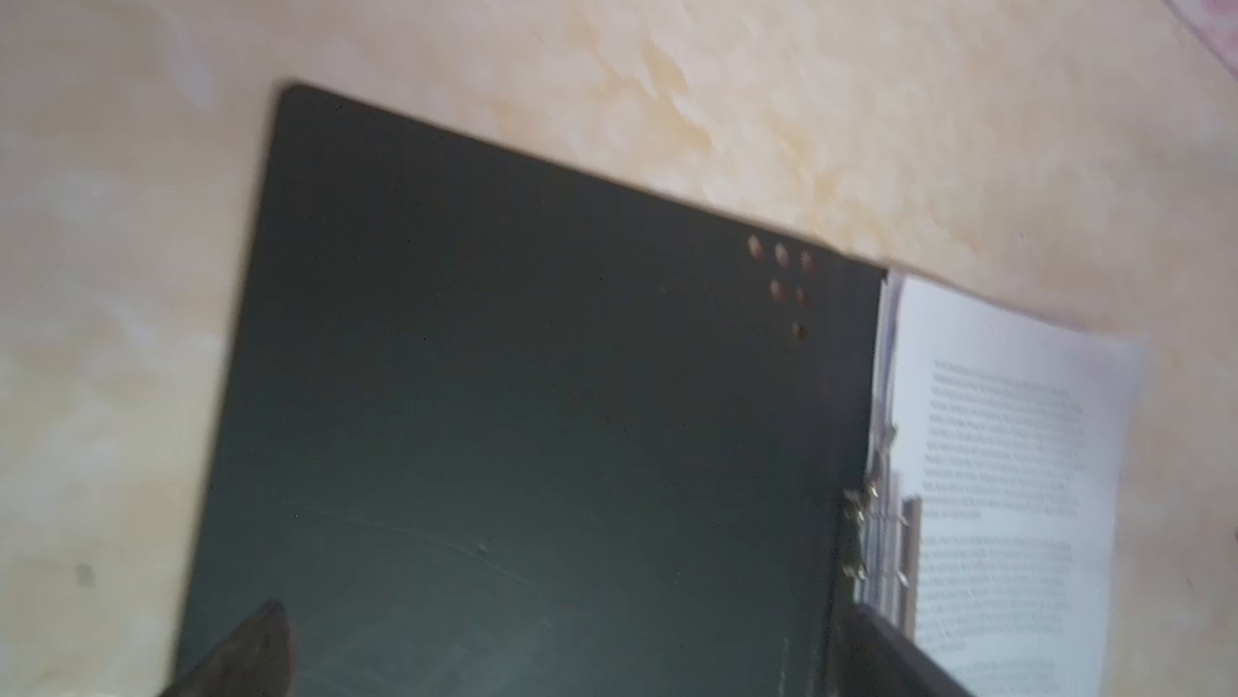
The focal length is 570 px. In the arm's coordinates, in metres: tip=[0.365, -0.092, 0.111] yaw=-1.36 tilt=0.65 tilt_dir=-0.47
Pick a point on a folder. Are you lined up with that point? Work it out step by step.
Folder: pixel (514, 421)
Spot straight below the gripper: (420, 485)
Error right in the image ≈ 0.032 m
Error up in the image ≈ 0.018 m
Image right, in the arm's axes = (cos(yaw), sin(yaw)) = (cos(-1.36), sin(-1.36)) = (0.209, -0.978)
Image up, in the arm's axes = (-sin(yaw), cos(yaw)) = (0.978, 0.209)
Move = error right × image right + error up × image up = 0.032 × (0.209, -0.978) + 0.018 × (0.978, 0.209) = (0.024, -0.028) m
Goal = tip + move = (0.365, -0.092) + (0.024, -0.028) = (0.389, -0.120) m
Length of the move = √(0.024² + (-0.028)²) = 0.037 m
Lined up (within 0.02 m)? 0.037 ≥ 0.02, so no
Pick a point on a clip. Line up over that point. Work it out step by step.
Clip: pixel (884, 535)
Spot straight below the gripper: (420, 485)
Error right in the image ≈ 0.226 m
Error up in the image ≈ -0.048 m
Image right, in the arm's axes = (cos(yaw), sin(yaw)) = (cos(-1.36), sin(-1.36)) = (0.209, -0.978)
Image up, in the arm's axes = (-sin(yaw), cos(yaw)) = (0.978, 0.209)
Move = error right × image right + error up × image up = 0.226 × (0.209, -0.978) + (-0.048) × (0.978, 0.209) = (0.000, -0.231) m
Goal = tip + move = (0.365, -0.092) + (0.000, -0.231) = (0.365, -0.323) m
Length of the move = √(0.000² + (-0.231)²) = 0.231 m
Lined up before moving (within 0.02 m)? 0.231 ≥ 0.02, so no
